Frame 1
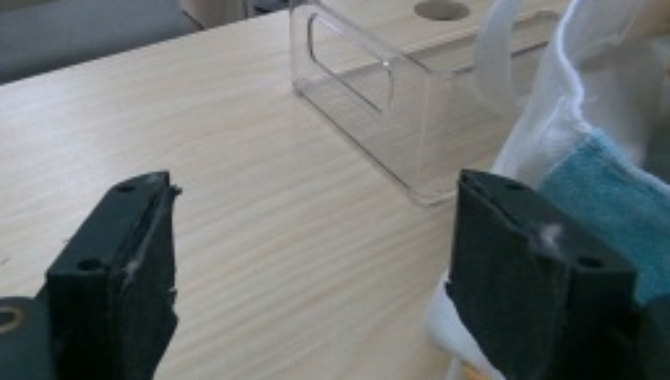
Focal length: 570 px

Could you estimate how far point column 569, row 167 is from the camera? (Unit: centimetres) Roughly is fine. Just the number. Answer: 13
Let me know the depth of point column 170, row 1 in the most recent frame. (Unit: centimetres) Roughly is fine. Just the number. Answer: 217
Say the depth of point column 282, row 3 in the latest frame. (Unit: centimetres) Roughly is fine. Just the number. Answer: 208
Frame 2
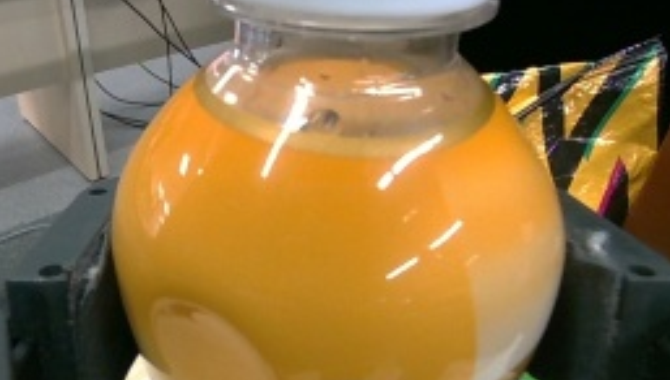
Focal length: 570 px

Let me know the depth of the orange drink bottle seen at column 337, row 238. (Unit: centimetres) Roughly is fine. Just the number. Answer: 6
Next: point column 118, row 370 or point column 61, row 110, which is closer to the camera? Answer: point column 118, row 370
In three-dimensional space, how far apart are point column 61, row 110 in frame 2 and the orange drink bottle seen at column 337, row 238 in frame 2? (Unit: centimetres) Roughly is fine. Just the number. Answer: 166
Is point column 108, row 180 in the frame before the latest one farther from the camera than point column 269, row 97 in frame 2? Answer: Yes.
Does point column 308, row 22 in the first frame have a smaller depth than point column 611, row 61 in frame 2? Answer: No.
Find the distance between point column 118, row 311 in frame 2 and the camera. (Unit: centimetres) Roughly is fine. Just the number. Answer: 8
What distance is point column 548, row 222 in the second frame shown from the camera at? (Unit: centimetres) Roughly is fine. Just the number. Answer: 7
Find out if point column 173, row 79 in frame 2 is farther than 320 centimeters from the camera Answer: No.
